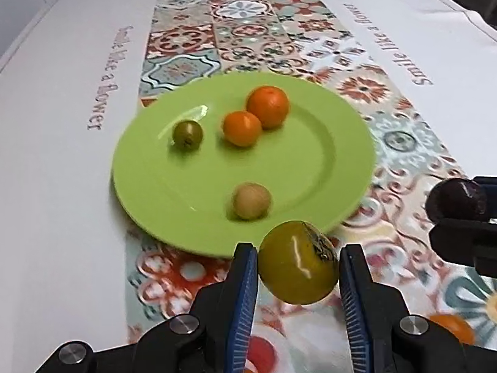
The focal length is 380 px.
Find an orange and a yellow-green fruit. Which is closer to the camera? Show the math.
Orange: pixel (242, 128), depth ≈ 31.3 cm
Yellow-green fruit: pixel (297, 261), depth ≈ 11.6 cm
Depths: 11.6 < 31.3
Closer: yellow-green fruit
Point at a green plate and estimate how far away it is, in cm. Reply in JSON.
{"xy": [314, 164], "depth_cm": 31.6}
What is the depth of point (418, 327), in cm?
7.8
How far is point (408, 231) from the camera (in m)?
0.274
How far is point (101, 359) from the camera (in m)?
0.068
